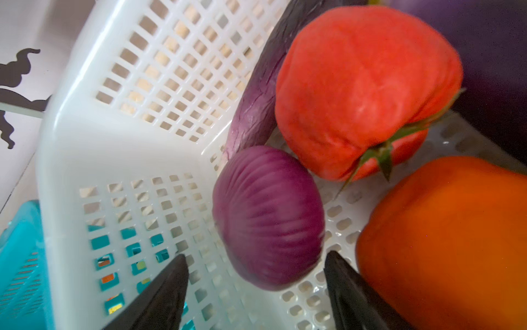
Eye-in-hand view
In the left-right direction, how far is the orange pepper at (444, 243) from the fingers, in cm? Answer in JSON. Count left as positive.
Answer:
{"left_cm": -6}
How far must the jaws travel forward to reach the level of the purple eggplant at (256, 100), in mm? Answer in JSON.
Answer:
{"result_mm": 65}
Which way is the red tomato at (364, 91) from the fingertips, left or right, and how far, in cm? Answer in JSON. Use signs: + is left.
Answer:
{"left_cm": -4}
